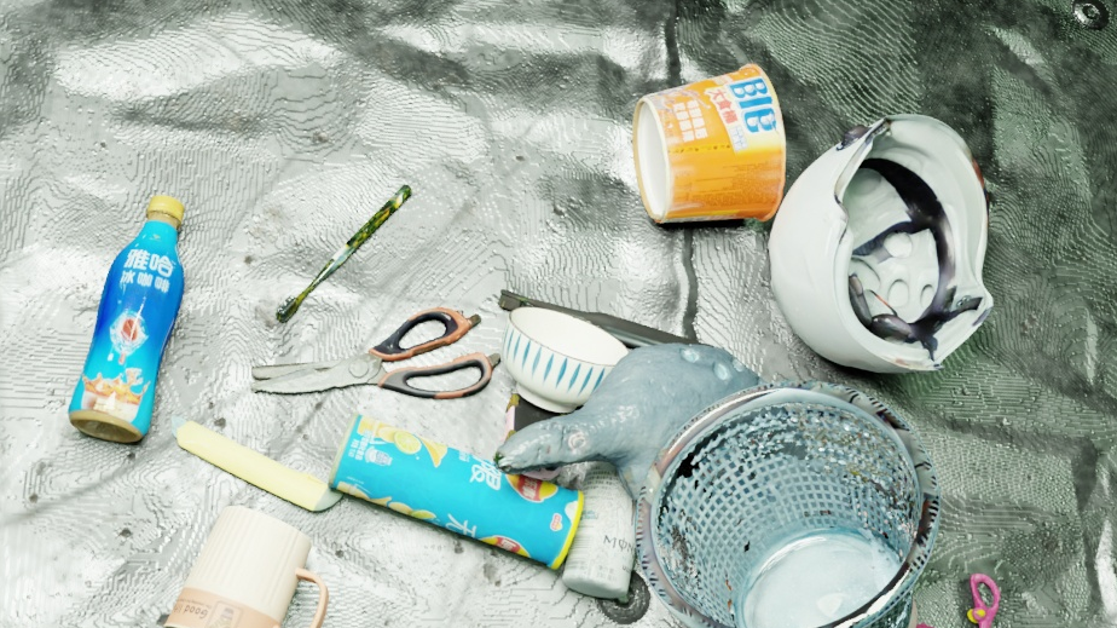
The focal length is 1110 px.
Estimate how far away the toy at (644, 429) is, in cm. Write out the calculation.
Edge pixels: (496, 462), (761, 382)
True size across the view: about 24.0 cm
Size in the image = sqrt((761 - 496)^2 + (462 - 382)^2) = 277 px
Depth = focal length * true size / size in the image = 1110 * 24.0 / 277 = 96.2 cm
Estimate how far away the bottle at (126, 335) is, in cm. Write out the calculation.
Edge pixels: (165, 196), (103, 439)
True size across the view: about 21.5 cm
Size in the image = sqrt((165 - 103)^2 + (439 - 196)^2) = 251 px
Depth = focal length * true size / size in the image = 1110 * 21.5 / 251 = 95.1 cm
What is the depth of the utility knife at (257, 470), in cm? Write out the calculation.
Edge pixels: (173, 430), (335, 503)
True size across the view: about 15.3 cm
Size in the image = sqrt((335 - 173)^2 + (503 - 430)^2) = 178 px
Depth = focal length * true size / size in the image = 1110 * 15.3 / 178 = 95.4 cm
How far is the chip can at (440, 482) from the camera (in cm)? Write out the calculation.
Edge pixels: (340, 450), (575, 532)
True size across the view: about 21.5 cm
Size in the image = sqrt((575 - 340)^2 + (532 - 450)^2) = 249 px
Depth = focal length * true size / size in the image = 1110 * 21.5 / 249 = 95.8 cm
